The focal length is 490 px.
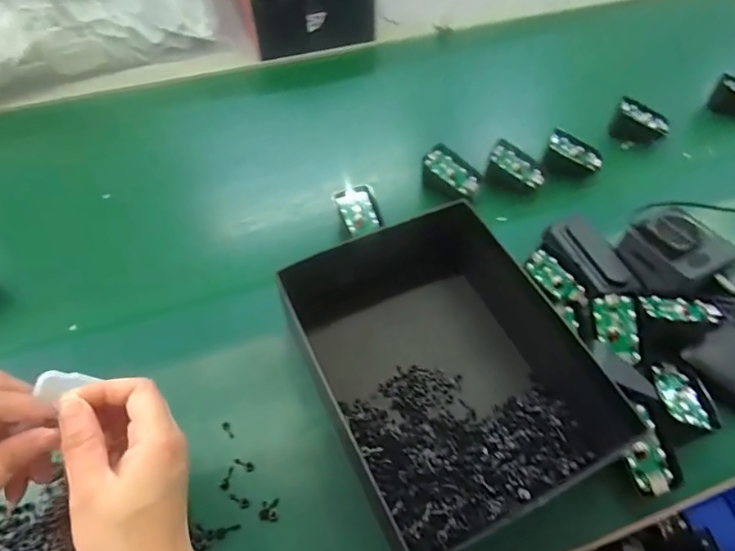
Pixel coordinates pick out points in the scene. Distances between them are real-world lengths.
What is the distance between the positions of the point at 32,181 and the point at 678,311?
2.218ft

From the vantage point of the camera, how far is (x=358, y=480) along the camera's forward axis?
375mm

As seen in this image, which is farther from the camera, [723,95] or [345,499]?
[723,95]

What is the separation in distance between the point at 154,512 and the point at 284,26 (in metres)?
0.642

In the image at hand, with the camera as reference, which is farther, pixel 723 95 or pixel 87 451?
pixel 723 95

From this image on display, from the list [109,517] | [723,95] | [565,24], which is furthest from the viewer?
[565,24]

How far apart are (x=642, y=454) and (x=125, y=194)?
576 millimetres

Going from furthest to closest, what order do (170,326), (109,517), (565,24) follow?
(565,24) → (170,326) → (109,517)

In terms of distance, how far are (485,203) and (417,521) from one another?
0.336 m

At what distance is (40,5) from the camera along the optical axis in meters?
0.585

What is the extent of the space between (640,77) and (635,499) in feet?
2.383

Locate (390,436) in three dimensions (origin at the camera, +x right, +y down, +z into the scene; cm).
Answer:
(1.9, 12.8, 38.6)

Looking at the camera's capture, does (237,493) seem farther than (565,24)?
No

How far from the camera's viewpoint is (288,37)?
2.282 ft

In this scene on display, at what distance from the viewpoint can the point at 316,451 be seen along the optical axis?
0.389m

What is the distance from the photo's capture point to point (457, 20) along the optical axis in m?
0.777

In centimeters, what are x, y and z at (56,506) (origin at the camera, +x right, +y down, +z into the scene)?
(-22.9, 17.0, 35.8)

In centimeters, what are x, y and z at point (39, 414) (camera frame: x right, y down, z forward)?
(-18.2, 7.7, 27.0)

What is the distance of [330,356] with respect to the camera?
0.447 m

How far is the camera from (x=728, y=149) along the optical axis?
1.982ft

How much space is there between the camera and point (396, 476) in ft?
1.199

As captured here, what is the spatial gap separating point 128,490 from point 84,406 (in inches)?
2.28

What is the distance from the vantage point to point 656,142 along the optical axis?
608 millimetres
